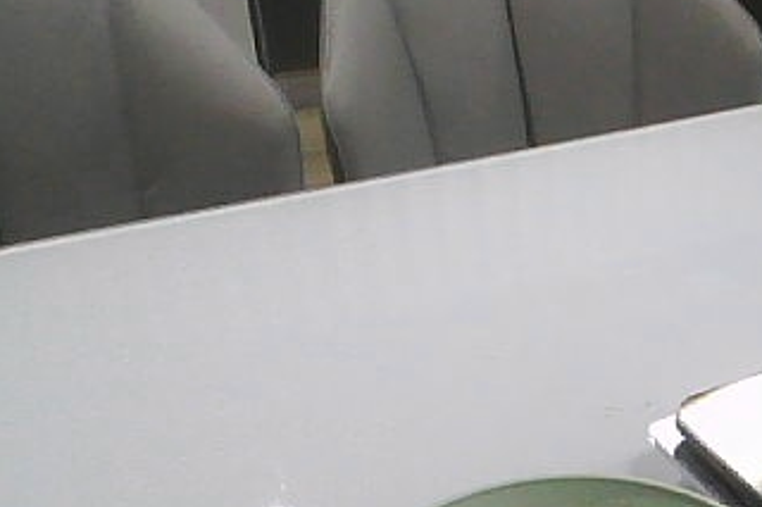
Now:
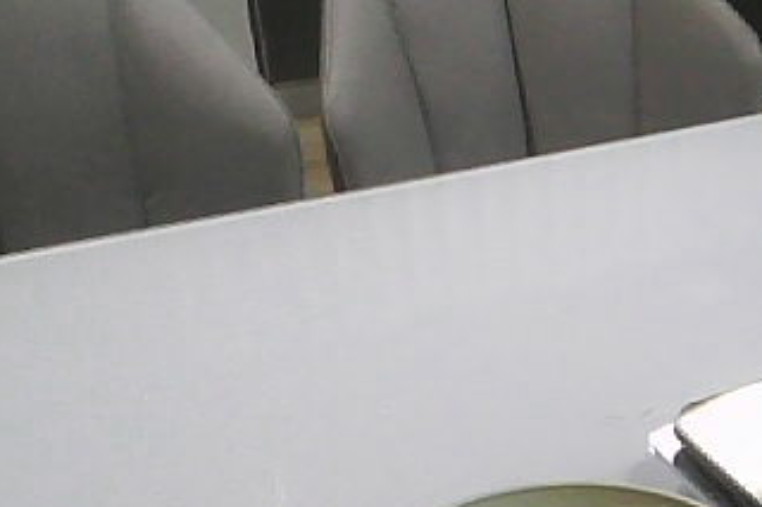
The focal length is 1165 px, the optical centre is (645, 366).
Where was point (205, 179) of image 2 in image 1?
[205, 170]
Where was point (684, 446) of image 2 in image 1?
[685, 438]
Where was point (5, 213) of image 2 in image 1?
[4, 206]
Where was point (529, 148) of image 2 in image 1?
[530, 139]
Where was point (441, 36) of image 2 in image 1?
[441, 26]
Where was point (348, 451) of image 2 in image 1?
[349, 443]
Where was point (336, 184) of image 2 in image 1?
[336, 174]
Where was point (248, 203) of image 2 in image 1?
[248, 194]
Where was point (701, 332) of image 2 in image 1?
[702, 323]
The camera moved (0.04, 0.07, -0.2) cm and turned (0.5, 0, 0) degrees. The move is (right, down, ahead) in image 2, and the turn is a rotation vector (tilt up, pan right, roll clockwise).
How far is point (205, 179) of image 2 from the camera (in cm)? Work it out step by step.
Same point in image 1: (205, 170)
Lens distortion: small
Without the rotation = (205, 170) rotated by (-0.5, 0, 0) degrees = (206, 180)
Shift in x = 206 - 205 = 1 px, too small to triangulate
Depth by eye: about 106.7 cm
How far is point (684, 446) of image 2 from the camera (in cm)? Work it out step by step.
Same point in image 1: (685, 438)
Lens distortion: small
Without the rotation = (685, 438) rotated by (-0.5, 0, 0) degrees = (685, 448)
Shift in y = 448 - 446 = 2 px, too small to triangulate
Depth by eye: about 55.2 cm
